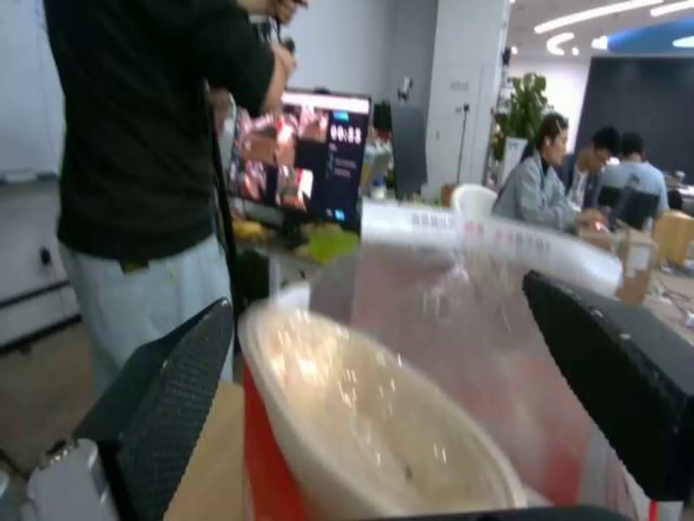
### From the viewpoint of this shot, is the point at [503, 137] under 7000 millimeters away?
Yes.

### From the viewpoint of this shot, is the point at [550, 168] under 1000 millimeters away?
No.

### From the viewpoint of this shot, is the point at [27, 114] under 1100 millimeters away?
No.

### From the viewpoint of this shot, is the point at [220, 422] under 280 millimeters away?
No.

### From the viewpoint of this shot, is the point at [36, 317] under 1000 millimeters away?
No.

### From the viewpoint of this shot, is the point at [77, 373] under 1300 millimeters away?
No.

